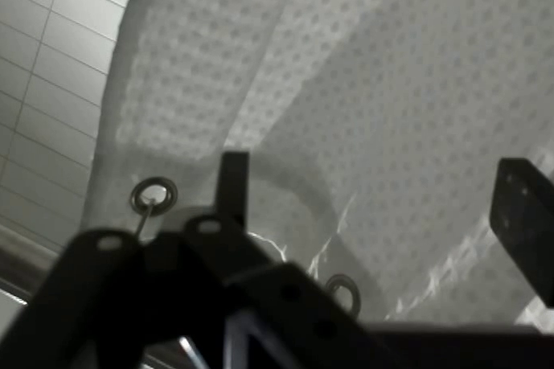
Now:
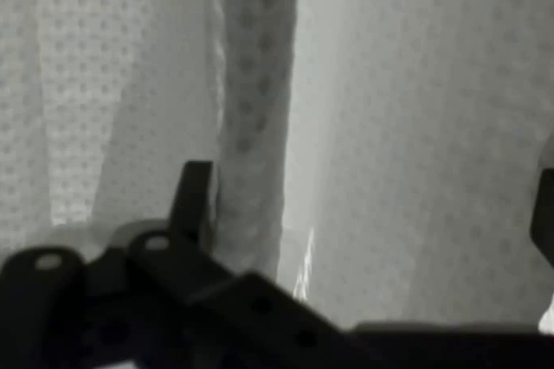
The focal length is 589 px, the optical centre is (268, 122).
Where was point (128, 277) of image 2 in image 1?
on the gripper
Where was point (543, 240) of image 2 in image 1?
on the gripper
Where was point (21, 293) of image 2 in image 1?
on the gripper
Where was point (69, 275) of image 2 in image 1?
on the gripper
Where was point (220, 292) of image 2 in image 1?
on the gripper
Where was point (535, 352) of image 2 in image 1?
on the gripper
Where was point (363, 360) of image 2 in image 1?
on the gripper
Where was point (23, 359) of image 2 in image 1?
on the gripper
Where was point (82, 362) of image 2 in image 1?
on the gripper
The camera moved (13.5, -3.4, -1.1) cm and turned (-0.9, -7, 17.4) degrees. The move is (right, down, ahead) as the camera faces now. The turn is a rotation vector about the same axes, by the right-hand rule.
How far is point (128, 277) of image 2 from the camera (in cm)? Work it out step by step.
Match in image 1: it moves with the camera, so can't triangulate
Depth ≈ 11.0 cm
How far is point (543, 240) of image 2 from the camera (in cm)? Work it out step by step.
Match in image 1: it moves with the camera, so can't triangulate
Depth ≈ 15.5 cm
